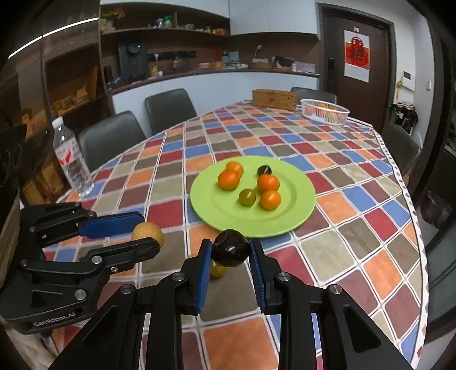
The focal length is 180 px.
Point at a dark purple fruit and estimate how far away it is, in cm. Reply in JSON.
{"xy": [230, 247], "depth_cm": 10.7}
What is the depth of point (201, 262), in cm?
8.8
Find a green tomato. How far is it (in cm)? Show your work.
Location: (247, 197)
Edges: (238, 197), (256, 197)
Apparent size = 256 - 238 = 18 px
True size ≈ 2.8 cm
Depth = focal length * true size / apparent size = 180 * 2.8 / 18 = 28.0 cm
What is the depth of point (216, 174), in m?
0.35
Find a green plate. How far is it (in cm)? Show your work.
Location: (217, 207)
Edges: (190, 196), (315, 196)
Apparent size = 315 - 190 = 125 px
True size ≈ 21.1 cm
Depth = focal length * true size / apparent size = 180 * 21.1 / 125 = 30.4 cm
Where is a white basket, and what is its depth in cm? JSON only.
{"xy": [323, 112], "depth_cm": 66.6}
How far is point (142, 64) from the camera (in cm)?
104.9
